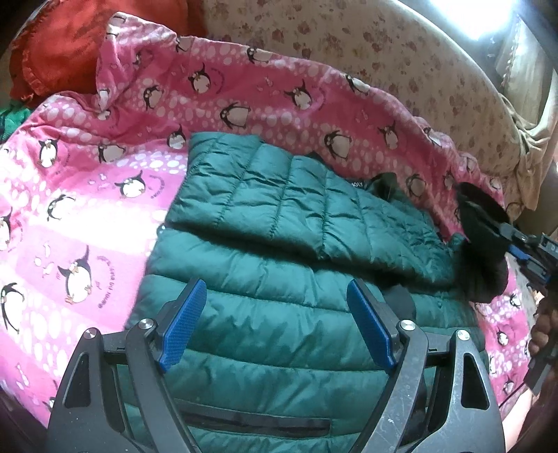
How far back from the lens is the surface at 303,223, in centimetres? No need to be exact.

It's 20 cm away.

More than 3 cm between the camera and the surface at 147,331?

yes

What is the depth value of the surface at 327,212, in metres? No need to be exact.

That's 0.22 m.

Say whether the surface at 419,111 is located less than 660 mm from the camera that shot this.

yes

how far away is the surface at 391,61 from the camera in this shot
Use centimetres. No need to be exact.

It's about 30 cm away.

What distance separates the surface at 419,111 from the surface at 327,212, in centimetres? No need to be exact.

They're about 37 cm apart.

